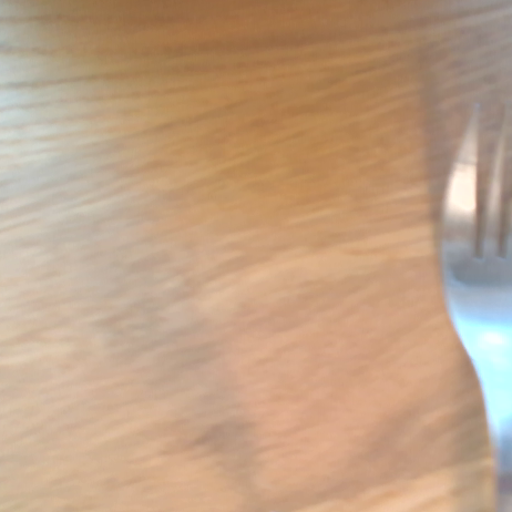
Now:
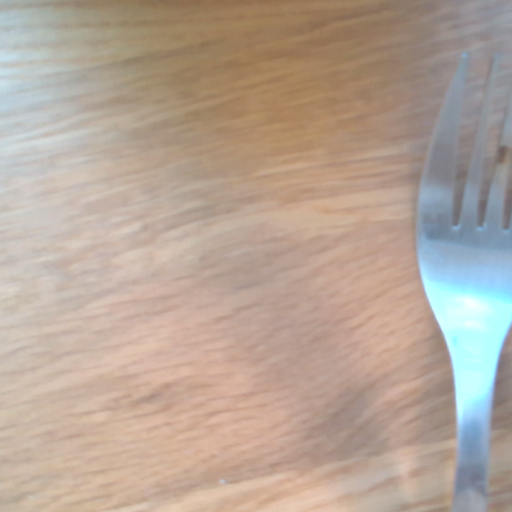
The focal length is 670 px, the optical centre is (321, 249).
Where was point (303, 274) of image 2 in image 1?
[337, 314]
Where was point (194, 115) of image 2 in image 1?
[225, 173]
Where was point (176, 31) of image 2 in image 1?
[203, 95]
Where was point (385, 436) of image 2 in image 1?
[426, 461]
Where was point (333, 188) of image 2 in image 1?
[359, 231]
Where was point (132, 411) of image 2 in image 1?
[188, 454]
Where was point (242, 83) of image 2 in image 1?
[267, 139]
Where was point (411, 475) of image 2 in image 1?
[453, 494]
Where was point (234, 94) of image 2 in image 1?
[261, 150]
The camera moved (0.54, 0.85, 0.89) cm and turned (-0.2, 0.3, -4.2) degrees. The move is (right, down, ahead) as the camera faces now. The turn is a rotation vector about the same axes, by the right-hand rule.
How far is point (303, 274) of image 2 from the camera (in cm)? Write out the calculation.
Match in image 1: (337, 314)
Lens distortion: small
Corrected for the turn = (337, 314) rotated by (0.2, -0.3, 4.2) degrees = (329, 313)
Disparity in y = 313 − 274 = 39 px
Pixels from centre = 313 − 249 = 64 px
Depth = (focal length × move down − pixels from centre × move ahead) / disparity = (670 × 0.85 − 64 × 0.89) / 39 = (569.5 − 56.96) / 39 = 512.54 / 39 = 13.1 cm
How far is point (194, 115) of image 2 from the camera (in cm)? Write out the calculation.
Match in image 1: (225, 173)
Lens distortion: small
Corrected for the turn = (225, 173) rotated by (0.2, -0.3, 4.2) degrees = (227, 164)
Disparity in y = 164 − 115 = 49 px
Pixels from centre = 164 − 249 = -85 px
Depth = (focal length × move down − pixels from centre × move ahead) / disparity = (670 × 0.85 − (-85) × 0.89) / 49 = (569.5 − (-75.65)) / 49 = 645.15 / 49 = 13.2 cm
